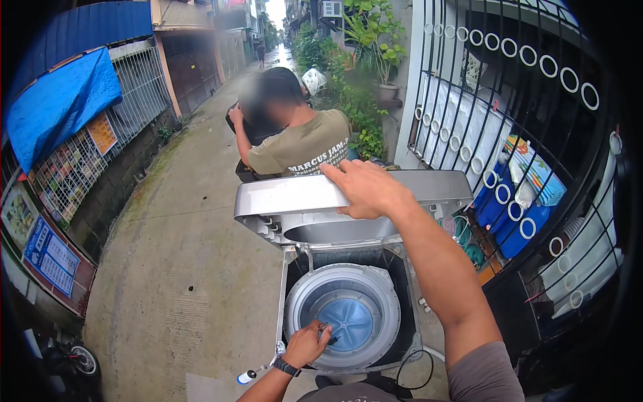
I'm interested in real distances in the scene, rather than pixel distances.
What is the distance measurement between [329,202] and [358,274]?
0.54 m

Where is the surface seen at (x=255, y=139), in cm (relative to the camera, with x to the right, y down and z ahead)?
(-38.7, -40.7, 129.1)

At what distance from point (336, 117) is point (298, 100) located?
0.565 ft

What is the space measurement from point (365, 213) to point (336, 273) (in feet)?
1.94

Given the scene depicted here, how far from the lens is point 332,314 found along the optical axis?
109.1 cm

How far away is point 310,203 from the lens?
39.6cm

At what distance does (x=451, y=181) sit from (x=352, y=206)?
76.0 centimetres

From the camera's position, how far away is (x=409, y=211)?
0.895ft

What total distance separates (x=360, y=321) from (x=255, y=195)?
3.400 feet

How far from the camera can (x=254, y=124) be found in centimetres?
113.1

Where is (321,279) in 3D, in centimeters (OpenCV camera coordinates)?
(3.2, 32.5, 82.9)

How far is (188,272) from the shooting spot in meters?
1.61

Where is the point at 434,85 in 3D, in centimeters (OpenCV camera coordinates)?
(72.9, -70.3, 95.3)

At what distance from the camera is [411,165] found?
1.64 meters

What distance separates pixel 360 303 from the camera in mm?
1095

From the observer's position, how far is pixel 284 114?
0.69 m

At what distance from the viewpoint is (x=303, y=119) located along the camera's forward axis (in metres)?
0.69
